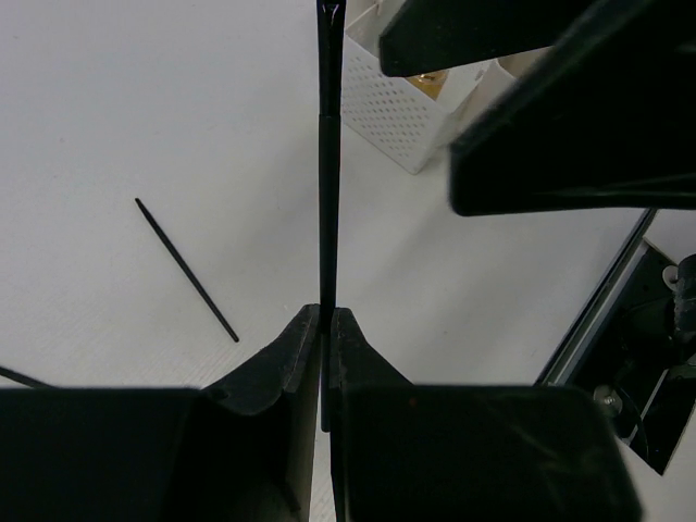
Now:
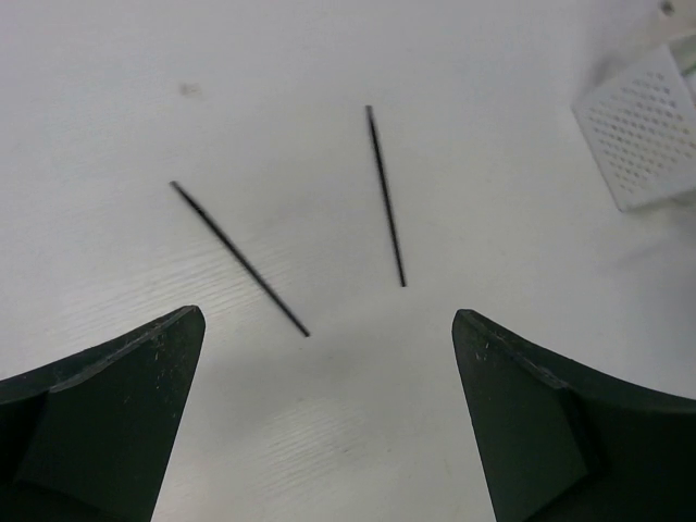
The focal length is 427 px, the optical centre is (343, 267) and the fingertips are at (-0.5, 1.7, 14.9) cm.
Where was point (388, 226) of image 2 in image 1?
[203, 300]
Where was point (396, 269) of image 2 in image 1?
[225, 329]
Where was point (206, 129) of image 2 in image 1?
out of view
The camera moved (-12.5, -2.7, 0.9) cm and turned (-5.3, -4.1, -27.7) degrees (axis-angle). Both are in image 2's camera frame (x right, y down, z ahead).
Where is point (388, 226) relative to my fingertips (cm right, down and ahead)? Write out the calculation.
In image 1: (203, 300)
Lens distortion: small
Corrected for the turn = (203, 300) rotated by (5.3, 4.1, 27.7) degrees = (244, 201)
Shift in x = 244 - 388 = -144 px
Pixels from centre = 244 - 343 = -99 px
Depth = (focal length × move right - pixels from centre × move ahead) / shift = (427 × (-12.5) - (-99) × 0.9) / (-144) = (-5337.5 - (-89.1)) / (-144) = -5248.4 / (-144) = 36.4 cm
Right of the camera = (x - centre x) × depth / focal length = (388 - 343) × 36.4 / 427 = 3.8 cm
Down from the camera = (y - centre y) × depth / focal length = (226 - 267) × 36.4 / 427 = -3.5 cm
Offset = (right, down, depth) - fingertips = (3.8, -3.5, 36.4) - (-0.5, 1.7, 14.9) = (4.3, -5.2, 21.5) cm
If I closed now, would that point be between the fingertips? no
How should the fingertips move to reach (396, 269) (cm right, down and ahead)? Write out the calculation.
In image 1: (225, 329)
Lens distortion: small
Corrected for the turn = (225, 329) rotated by (5.3, 4.1, 27.7) degrees = (251, 237)
Shift in x = 251 - 396 = -145 px
Pixels from centre = 251 - 343 = -92 px
Depth = (focal length × move right - pixels from centre × move ahead) / shift = (427 × (-12.5) - (-92) × 0.9) / (-145) = (-5337.5 - (-82.8)) / (-145) = -5254.7 / (-145) = 36.2 cm
Right of the camera = (x - centre x) × depth / focal length = (396 - 343) × 36.2 / 427 = 4.5 cm
Down from the camera = (y - centre y) × depth / focal length = (269 - 267) × 36.2 / 427 = 0.2 cm
Offset = (right, down, depth) - fingertips = (4.5, 0.2, 36.2) - (-0.5, 1.7, 14.9) = (5.0, -1.5, 21.3) cm
If I closed now, would that point be between the fingertips? no
